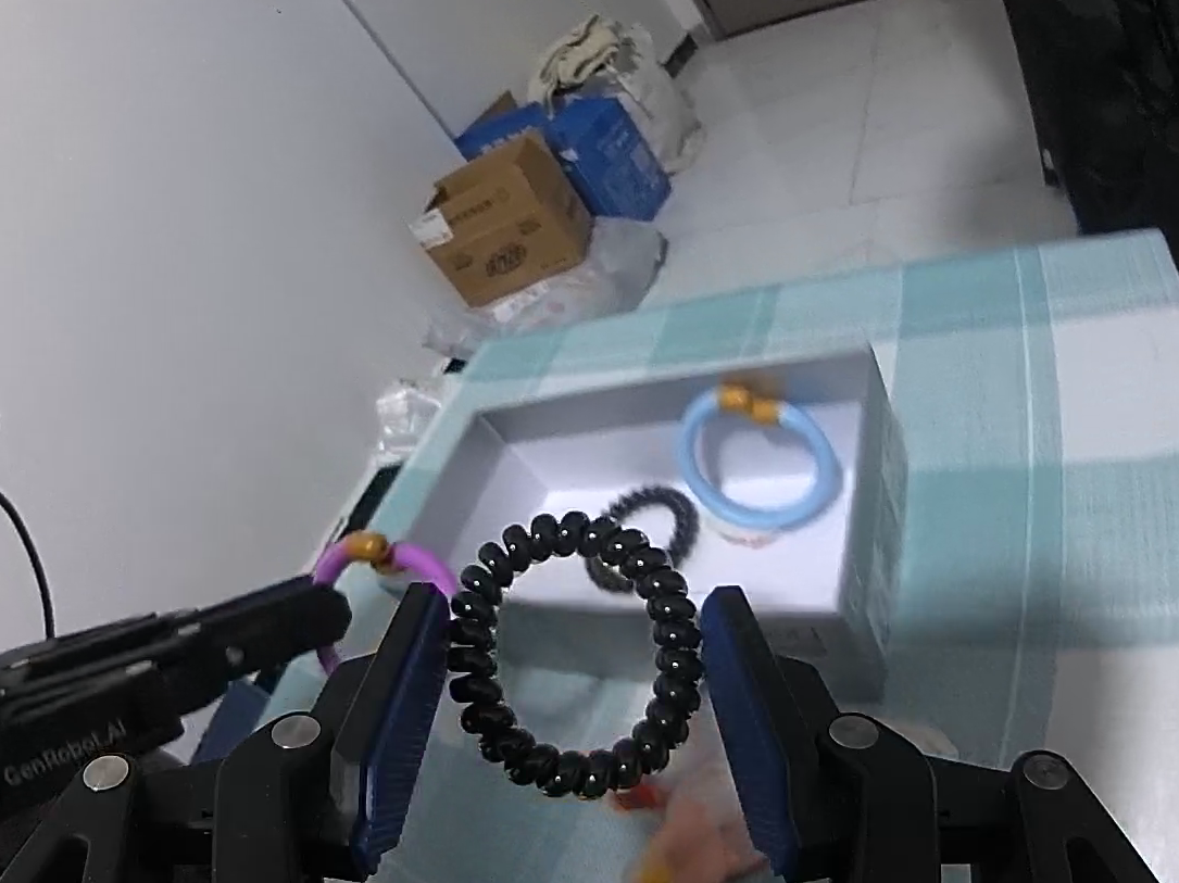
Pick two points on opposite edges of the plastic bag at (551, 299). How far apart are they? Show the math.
Physical size ≈ 46.5 cm
Opposite edges: (453, 357), (662, 236)
Apparent size = √((662 − 453)² + (357 − 236)²) = 241 px
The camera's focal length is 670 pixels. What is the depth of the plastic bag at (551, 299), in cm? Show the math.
Depth = focal length × physical size ÷ apparent size = 670 × 46.5 ÷ 241 = 129.3 cm
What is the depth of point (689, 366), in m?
0.350
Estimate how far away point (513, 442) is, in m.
0.315
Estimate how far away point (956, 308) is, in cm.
27.0
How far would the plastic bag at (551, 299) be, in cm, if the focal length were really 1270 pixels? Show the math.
Depth = focal length × physical size ÷ apparent size = 1270 × 46.5 ÷ 241 = 245.0 cm
